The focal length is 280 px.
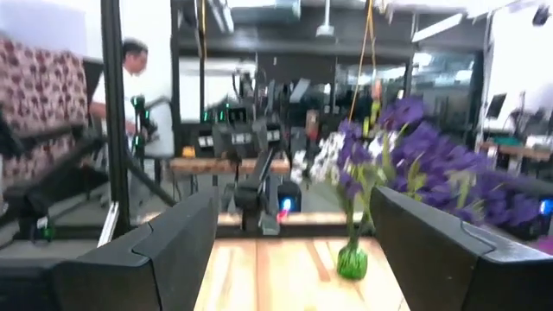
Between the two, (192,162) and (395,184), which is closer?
(395,184)

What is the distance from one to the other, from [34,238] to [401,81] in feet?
16.709

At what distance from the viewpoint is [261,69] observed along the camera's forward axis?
4.701 metres

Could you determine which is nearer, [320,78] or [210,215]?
[210,215]

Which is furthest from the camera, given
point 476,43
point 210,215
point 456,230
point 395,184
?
point 476,43

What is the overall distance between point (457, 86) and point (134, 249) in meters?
5.769

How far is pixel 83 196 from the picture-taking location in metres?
3.512

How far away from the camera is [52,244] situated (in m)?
0.752

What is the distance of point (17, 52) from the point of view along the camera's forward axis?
105.20 inches

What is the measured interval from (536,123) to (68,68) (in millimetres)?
5580

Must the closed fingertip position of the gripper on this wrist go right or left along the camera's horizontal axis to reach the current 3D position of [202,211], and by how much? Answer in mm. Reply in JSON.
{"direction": "left", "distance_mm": 33}

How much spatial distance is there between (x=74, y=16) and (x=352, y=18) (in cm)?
382.5

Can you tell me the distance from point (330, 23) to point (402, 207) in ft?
16.358

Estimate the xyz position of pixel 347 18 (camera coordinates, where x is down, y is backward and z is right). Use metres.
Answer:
(-2.152, -4.505, 1.176)

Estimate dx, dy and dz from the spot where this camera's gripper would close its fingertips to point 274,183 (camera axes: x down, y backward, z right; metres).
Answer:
(0.191, -1.766, -0.014)

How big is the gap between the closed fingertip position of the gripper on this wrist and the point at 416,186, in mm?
273

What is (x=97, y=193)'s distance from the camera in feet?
11.767

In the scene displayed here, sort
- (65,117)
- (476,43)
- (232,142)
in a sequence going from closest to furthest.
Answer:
(232,142), (65,117), (476,43)

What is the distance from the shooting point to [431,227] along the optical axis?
7.2cm

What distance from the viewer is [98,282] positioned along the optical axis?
4.3cm

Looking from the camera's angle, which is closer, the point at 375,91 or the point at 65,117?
the point at 65,117

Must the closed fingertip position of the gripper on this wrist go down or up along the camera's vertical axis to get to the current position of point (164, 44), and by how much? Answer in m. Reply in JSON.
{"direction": "up", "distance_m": 0.991}

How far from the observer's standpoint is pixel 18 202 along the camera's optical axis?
2.391ft

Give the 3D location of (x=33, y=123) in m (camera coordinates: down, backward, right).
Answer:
(-0.287, -2.845, -2.474)

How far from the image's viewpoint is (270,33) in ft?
15.010

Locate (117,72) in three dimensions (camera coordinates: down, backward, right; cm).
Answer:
(-20.2, -71.3, -40.1)

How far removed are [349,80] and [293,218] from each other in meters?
4.193
